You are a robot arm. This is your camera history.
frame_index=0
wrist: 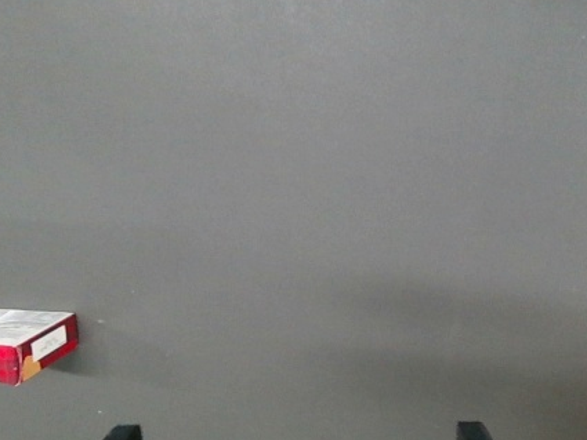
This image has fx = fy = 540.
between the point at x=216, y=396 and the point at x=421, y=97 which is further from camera point at x=216, y=396
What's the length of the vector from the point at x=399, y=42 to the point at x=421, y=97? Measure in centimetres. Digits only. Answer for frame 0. 5
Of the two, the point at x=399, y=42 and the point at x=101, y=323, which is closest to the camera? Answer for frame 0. point at x=399, y=42
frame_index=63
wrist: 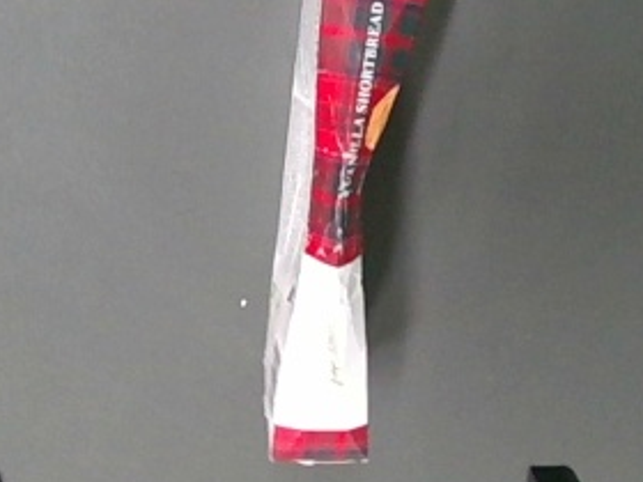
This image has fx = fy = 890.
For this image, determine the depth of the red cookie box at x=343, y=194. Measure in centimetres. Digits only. 33
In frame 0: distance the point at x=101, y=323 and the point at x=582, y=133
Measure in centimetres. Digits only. 54
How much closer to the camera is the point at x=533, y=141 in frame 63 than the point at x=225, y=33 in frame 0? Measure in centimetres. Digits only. 8
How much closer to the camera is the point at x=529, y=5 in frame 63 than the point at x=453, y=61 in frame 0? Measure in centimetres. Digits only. 7
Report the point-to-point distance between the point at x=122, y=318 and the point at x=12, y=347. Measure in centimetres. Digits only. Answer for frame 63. 6
